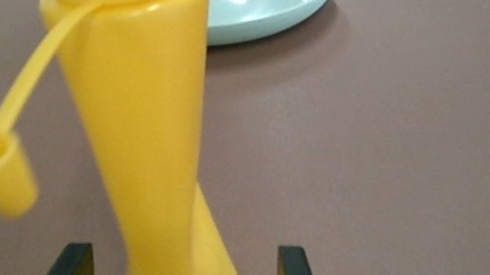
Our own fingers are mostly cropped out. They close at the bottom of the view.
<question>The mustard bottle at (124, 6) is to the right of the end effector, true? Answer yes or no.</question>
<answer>No.</answer>
